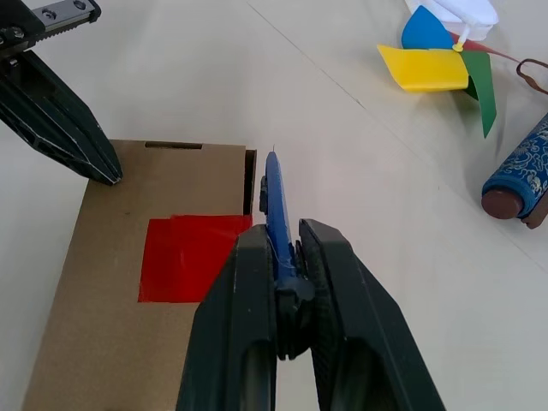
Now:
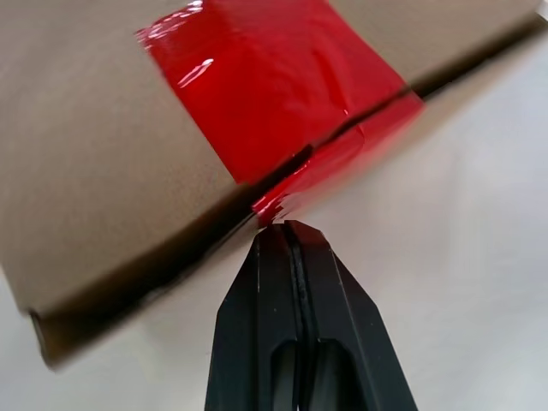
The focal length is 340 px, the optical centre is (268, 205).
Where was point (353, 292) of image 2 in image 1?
on the gripper
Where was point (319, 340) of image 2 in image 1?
on the gripper
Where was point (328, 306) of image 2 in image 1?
on the gripper
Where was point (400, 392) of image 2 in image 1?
on the gripper
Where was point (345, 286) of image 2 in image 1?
on the gripper
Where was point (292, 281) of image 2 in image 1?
on the gripper
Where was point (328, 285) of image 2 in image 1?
on the gripper
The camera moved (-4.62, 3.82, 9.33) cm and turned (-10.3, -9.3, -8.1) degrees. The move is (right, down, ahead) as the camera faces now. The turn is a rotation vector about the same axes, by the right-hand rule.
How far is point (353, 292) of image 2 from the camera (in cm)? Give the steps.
Same point in image 1: it moves with the camera, so can't triangulate
Estimated depth ~ 6.7 cm
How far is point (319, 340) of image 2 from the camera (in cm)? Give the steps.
Same point in image 1: it moves with the camera, so can't triangulate
Estimated depth ~ 5.9 cm
